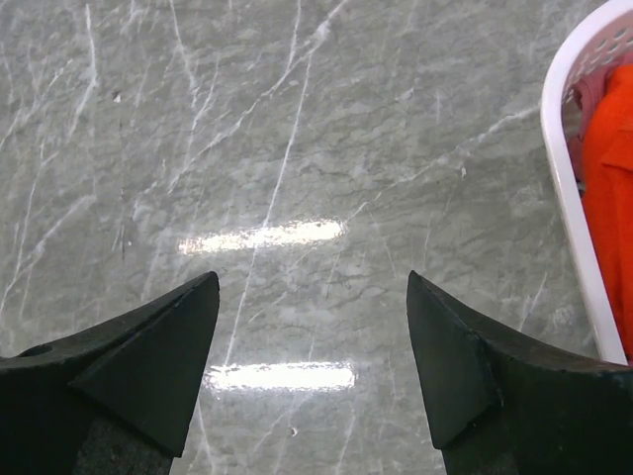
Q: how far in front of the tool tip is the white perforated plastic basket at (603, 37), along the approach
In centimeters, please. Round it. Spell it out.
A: sixteen centimetres
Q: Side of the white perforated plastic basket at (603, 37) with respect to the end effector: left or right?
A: right
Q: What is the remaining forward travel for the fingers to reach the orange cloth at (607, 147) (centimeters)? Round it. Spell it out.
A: eleven centimetres
